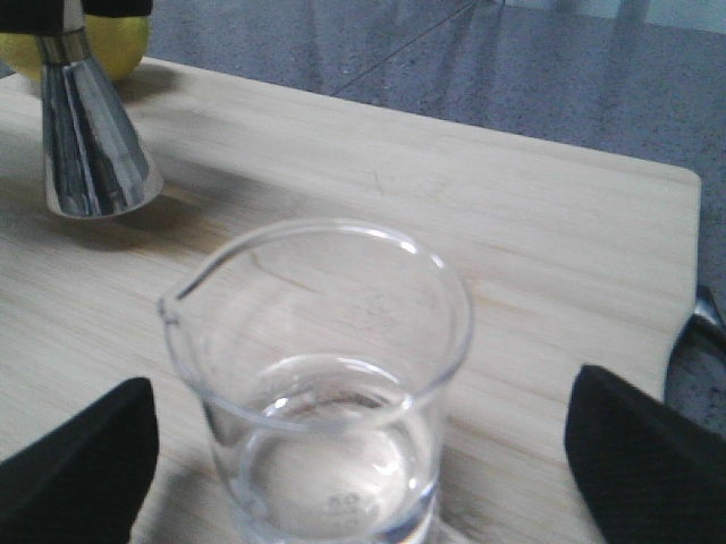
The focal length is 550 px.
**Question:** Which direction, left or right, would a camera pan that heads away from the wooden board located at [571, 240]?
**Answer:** Left.

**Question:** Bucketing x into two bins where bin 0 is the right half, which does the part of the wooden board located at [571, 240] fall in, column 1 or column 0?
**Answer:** Column 0.

